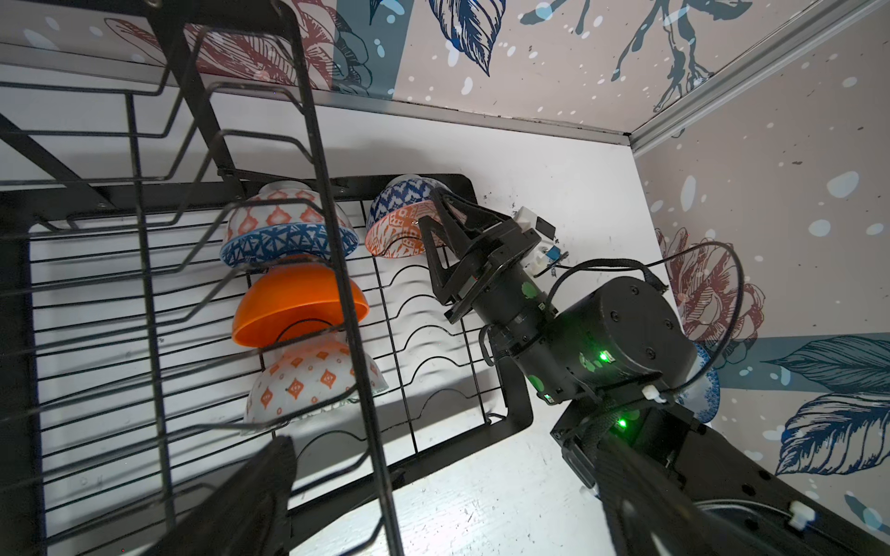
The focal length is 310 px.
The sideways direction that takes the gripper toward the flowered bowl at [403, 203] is left.
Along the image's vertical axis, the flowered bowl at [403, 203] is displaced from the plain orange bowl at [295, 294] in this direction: up.
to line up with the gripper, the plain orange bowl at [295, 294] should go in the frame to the right.
